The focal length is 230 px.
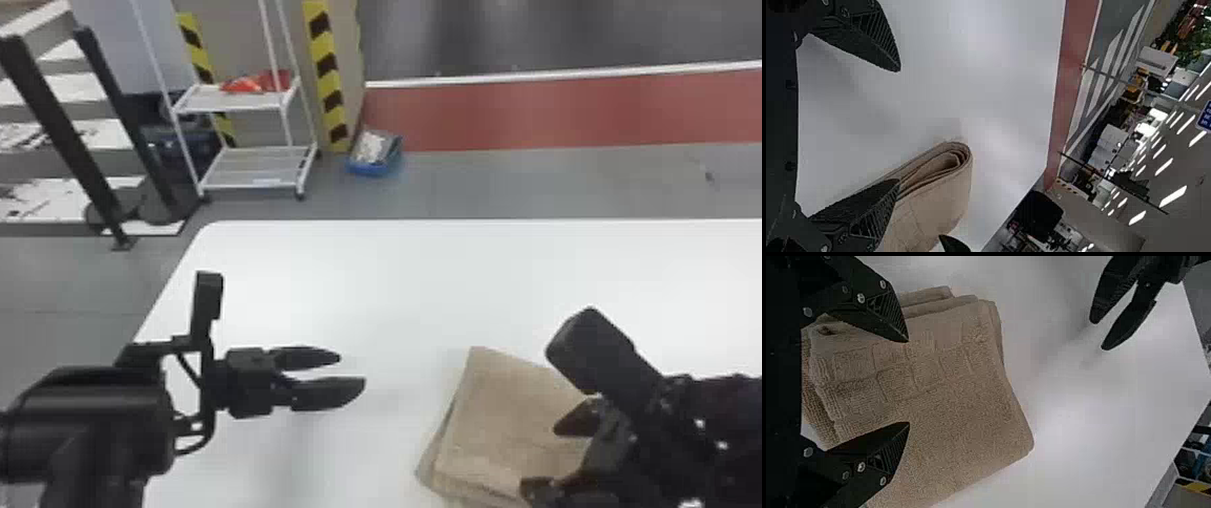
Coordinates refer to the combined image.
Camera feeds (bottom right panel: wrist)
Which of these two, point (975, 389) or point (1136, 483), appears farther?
point (1136, 483)

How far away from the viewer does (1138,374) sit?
0.43 metres

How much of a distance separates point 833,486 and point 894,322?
10.8 centimetres

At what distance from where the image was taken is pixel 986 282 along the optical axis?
0.922 ft

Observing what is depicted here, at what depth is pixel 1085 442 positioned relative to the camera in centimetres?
36.3

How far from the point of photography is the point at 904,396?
22.0 centimetres

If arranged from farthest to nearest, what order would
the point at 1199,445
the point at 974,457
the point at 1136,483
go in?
the point at 1199,445, the point at 1136,483, the point at 974,457

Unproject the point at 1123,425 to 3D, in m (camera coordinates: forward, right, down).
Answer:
(0.407, 0.236, 0.080)

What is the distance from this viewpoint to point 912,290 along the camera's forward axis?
0.24 meters

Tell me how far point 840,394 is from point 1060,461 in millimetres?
293

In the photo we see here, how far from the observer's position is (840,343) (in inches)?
7.43

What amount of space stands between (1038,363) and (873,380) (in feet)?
0.68

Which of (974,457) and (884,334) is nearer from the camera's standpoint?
(884,334)

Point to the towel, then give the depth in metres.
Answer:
(960,407), 0.238 metres

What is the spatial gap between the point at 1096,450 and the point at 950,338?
303mm

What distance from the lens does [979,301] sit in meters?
0.24

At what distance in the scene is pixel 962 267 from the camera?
266 millimetres

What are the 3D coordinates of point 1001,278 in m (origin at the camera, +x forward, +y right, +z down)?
(0.291, 0.012, -0.131)
